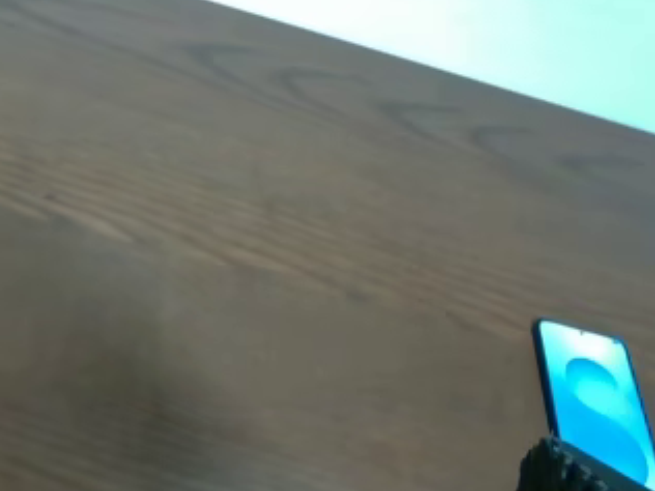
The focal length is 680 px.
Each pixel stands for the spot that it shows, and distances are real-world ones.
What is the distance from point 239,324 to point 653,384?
1.079ft

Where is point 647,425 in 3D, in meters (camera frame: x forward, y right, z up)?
(0.527, 0.227, -0.130)

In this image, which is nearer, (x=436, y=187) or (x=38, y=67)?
(x=38, y=67)

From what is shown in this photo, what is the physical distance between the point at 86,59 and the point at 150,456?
363 millimetres

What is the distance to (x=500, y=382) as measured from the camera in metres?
0.51

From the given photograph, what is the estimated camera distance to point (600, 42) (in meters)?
0.74

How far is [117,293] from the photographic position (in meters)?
0.43

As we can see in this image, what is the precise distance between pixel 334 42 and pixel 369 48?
0.04 metres

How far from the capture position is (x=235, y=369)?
1.409 feet

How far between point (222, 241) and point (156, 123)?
13.0 centimetres

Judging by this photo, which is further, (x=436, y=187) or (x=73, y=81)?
(x=436, y=187)

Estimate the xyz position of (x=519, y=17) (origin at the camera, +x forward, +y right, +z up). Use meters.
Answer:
(0.713, 0.189, 0.230)

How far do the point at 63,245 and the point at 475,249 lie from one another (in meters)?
0.34

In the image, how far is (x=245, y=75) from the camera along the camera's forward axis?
63.0cm

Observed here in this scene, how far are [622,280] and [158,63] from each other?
45.2 cm

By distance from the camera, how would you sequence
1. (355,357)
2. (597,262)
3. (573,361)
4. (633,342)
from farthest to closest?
(597,262), (633,342), (573,361), (355,357)

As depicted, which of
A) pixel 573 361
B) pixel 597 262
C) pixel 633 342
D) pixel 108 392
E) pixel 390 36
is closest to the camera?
pixel 108 392

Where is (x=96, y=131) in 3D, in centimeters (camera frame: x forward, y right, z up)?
(51.8, -18.5, 9.1)

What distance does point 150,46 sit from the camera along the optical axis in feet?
2.00

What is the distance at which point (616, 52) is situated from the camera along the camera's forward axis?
749 mm

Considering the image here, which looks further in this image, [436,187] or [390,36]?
[390,36]

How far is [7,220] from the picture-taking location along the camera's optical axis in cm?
43.4

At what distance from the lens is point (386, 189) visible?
597 mm
